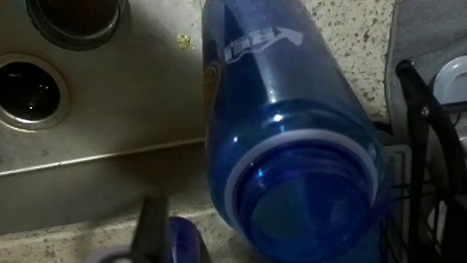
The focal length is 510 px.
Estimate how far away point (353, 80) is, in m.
0.513
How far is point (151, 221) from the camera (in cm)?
13.8
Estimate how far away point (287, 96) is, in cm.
24.9
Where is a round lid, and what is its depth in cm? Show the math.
Pixel: (305, 185)
Endpoints: (235, 205), (371, 202)
Apparent size = √((371 − 235)² + (205 − 202)²) = 136 px
Actual size ≈ 6.5 cm
Distance = focal length × actual size / apparent size = 510 × 6.5 / 136 = 24.4 cm
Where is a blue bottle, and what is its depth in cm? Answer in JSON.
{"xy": [296, 154], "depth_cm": 23.4}
